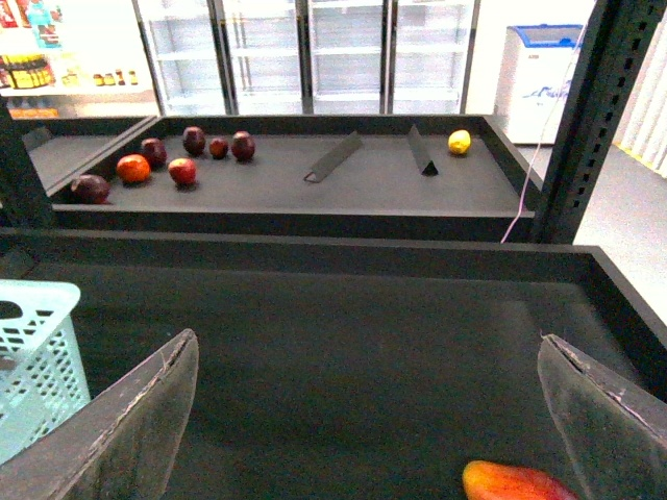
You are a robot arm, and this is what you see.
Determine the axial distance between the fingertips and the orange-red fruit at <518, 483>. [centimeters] about 17.7 cm
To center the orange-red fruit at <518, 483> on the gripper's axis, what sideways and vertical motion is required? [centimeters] right 18.5 cm and down 35.3 cm
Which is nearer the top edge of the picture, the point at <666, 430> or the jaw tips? the jaw tips
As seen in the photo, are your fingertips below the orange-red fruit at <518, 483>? no
